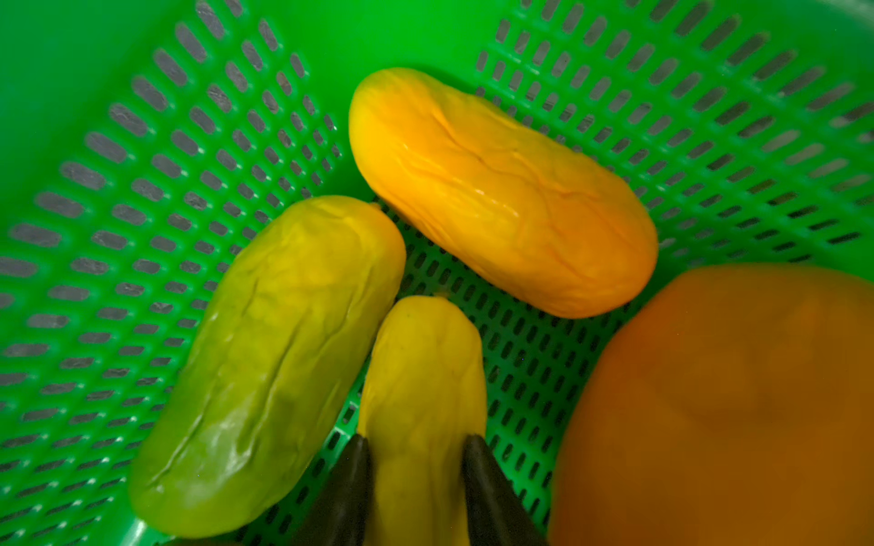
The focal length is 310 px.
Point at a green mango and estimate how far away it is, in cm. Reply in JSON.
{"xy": [265, 359], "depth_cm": 8.3}
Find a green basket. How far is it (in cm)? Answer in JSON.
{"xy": [142, 142], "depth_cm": 7.7}
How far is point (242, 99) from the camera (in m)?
0.09
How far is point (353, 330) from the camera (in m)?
0.09
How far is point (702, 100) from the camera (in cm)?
9.3
